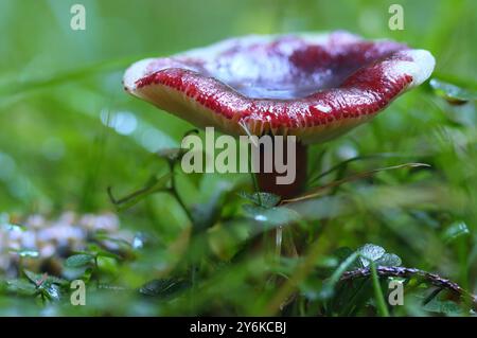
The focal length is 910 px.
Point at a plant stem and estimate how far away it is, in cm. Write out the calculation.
Position in the image: (378, 294)
Edge pixels: (371, 262), (384, 316)
Size in pixels = √((384 − 371)² + (316 − 262)²) = 56 px
True size ≈ 1.2 cm
Depth = focal length × true size ÷ size in pixels = 910 × 1.2 ÷ 56 = 19.5 cm
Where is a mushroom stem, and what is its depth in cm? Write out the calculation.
Position in the image: (271, 177)
Edge pixels: (268, 192), (305, 145)
Size in pixels = √((305 − 268)² + (192 − 145)²) = 60 px
True size ≈ 1.6 cm
Depth = focal length × true size ÷ size in pixels = 910 × 1.6 ÷ 60 = 24.3 cm
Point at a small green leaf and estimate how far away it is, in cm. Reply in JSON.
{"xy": [261, 198], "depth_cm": 20.8}
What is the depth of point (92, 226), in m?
0.265
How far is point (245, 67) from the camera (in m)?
0.266
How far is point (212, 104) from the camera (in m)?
0.210
